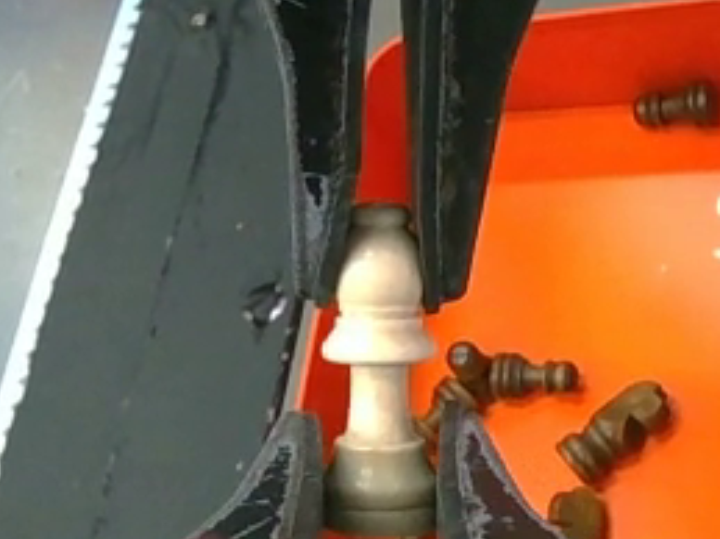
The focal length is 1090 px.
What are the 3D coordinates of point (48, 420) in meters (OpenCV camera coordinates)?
(-0.122, 0.060, 0.435)

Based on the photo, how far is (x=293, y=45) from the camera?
11.5 cm

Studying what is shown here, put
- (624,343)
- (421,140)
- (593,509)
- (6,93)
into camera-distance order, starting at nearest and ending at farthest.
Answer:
(421,140)
(593,509)
(624,343)
(6,93)

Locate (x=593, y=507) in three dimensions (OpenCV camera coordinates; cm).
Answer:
(7.2, 7.3, 33.0)

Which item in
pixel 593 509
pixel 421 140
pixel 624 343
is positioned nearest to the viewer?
pixel 421 140

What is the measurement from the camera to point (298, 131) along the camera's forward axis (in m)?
0.124

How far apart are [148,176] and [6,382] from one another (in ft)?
0.338

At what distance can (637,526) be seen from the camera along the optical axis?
0.331 meters

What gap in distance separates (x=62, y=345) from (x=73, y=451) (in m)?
0.047

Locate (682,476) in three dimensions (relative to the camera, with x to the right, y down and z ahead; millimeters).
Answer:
(100, 64, 331)

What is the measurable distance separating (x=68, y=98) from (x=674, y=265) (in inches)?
11.48

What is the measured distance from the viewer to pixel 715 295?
0.351 m

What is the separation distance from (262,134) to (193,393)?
112 millimetres

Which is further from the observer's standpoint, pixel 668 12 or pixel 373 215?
pixel 668 12

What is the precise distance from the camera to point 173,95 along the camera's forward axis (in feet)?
1.589

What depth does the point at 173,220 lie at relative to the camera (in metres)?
0.454

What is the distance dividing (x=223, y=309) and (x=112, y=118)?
0.121m

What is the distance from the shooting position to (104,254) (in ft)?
1.510

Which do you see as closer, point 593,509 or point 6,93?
point 593,509

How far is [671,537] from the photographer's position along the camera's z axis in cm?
32.5

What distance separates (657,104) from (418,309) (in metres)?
0.263

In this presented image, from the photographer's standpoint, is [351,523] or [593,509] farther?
[593,509]

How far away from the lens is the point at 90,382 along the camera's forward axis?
0.435 m
